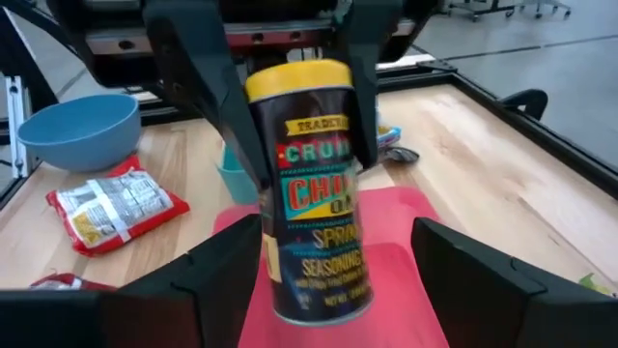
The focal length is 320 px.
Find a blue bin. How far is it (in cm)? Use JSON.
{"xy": [56, 131], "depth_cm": 47.4}
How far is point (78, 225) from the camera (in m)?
0.318
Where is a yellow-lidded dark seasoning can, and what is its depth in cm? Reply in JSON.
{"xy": [299, 92], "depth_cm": 12.2}
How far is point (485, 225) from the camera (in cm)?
33.7
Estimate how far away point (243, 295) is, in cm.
8.7
